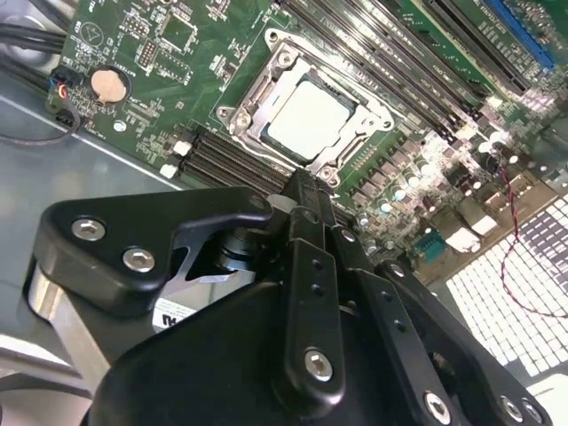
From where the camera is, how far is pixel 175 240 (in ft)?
0.28

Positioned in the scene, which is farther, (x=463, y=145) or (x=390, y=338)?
(x=463, y=145)

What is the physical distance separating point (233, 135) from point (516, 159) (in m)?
0.20

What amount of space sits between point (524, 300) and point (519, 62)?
0.493 ft

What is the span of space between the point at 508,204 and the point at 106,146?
0.29 meters

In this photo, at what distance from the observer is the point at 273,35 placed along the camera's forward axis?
204mm

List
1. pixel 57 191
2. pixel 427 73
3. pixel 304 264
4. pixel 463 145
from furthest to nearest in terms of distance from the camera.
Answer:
pixel 463 145, pixel 427 73, pixel 57 191, pixel 304 264

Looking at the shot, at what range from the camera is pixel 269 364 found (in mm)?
66

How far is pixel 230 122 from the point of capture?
23.1cm

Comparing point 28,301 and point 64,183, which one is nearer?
point 28,301

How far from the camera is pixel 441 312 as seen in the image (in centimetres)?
10.2

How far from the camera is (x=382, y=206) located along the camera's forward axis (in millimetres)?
269

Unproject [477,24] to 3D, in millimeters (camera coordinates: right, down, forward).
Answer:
(114, -109, 203)

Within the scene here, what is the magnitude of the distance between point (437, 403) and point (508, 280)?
0.22m

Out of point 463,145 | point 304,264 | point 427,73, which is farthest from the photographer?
point 463,145

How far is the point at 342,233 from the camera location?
12.3 cm

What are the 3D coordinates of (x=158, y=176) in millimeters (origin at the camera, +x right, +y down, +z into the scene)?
(-88, -25, 249)

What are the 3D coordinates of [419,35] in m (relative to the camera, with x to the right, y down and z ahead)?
(0.078, -0.100, 0.199)

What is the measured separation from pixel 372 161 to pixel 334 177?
0.097ft

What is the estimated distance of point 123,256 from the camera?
6.9cm

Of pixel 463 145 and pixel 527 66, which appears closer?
pixel 527 66

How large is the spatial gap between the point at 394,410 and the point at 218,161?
20.7 cm

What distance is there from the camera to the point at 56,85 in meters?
0.20
